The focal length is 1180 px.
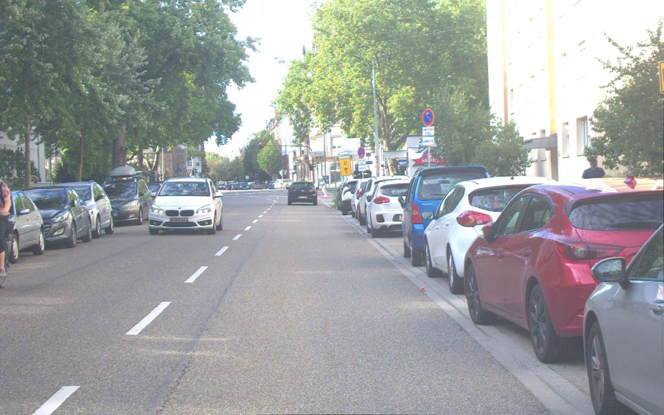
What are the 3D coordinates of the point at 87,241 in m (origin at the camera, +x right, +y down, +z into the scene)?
(-5.59, 0.88, 27.34)

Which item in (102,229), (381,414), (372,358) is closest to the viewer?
(381,414)

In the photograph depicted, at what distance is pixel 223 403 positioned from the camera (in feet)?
27.1

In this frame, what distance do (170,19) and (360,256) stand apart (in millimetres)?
44595

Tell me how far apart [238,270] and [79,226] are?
828 centimetres

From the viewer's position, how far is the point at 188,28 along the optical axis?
63275 mm

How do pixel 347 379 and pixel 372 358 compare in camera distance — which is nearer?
pixel 347 379

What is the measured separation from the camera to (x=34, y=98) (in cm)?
4277

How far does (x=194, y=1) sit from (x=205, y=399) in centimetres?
6074

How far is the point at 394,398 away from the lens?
8402 mm

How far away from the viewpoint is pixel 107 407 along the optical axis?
810 centimetres

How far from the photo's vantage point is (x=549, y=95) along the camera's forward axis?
54926 millimetres

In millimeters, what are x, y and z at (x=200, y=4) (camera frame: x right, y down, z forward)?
(-6967, -10652, 63983)

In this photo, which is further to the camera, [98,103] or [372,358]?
[98,103]

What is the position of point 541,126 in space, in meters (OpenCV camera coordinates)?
(10.41, -3.74, 58.31)

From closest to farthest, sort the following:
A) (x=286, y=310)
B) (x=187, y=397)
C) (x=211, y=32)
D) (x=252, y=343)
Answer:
(x=187, y=397)
(x=252, y=343)
(x=286, y=310)
(x=211, y=32)

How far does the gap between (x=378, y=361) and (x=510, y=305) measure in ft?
5.31

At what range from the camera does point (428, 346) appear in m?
10.9

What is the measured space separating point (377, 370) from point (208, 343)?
6.80ft

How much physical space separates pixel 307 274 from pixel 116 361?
8975mm

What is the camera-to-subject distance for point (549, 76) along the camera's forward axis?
54.4 m

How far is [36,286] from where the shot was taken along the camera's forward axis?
16928 mm

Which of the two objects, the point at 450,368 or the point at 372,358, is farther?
the point at 372,358
